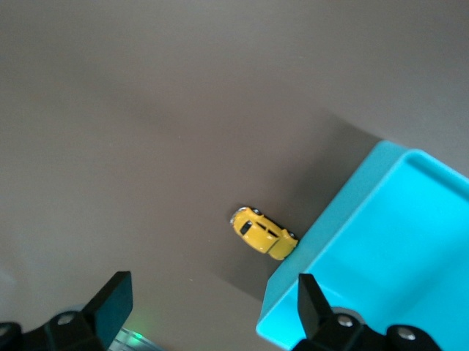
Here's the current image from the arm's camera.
What's the horizontal offset of the yellow beetle car from the tool tip in this view? No need to be exact.
Answer: Right by 5 cm
How far ahead of the fingertips is the yellow beetle car, measured along the gripper's pointing direction? No need to be exact.
Answer: 26 cm
